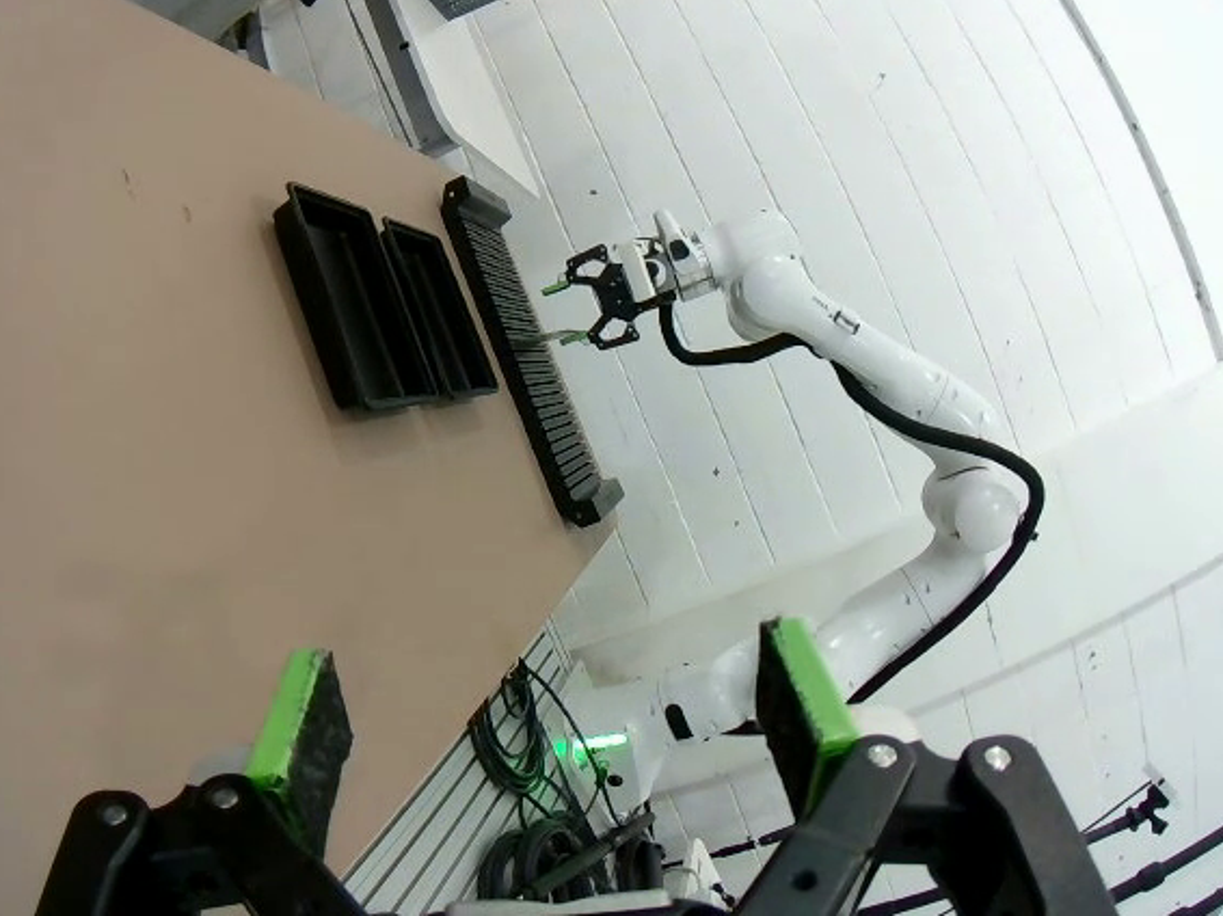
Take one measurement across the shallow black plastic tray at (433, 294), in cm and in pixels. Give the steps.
Real size ≈ 18.7 cm
Opposite edges: (405, 225), (472, 396)
Size in pixels = sqrt((472 - 405)^2 + (396 - 225)^2) = 184 px
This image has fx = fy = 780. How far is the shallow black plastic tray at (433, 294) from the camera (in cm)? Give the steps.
Distance from the camera = focal length * real size / size in pixels = 780 * 18.7 / 184 = 79.3 cm
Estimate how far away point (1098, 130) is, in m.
1.809
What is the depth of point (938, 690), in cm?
198.9
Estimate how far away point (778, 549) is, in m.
2.069
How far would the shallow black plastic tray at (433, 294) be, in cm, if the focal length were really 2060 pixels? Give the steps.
Distance from the camera = focal length * real size / size in pixels = 2060 * 18.7 / 184 = 209.4 cm
